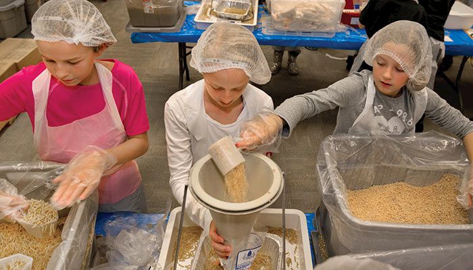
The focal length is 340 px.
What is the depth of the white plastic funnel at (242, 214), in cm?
84.4
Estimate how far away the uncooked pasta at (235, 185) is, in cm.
87.3
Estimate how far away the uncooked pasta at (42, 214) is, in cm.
100.1
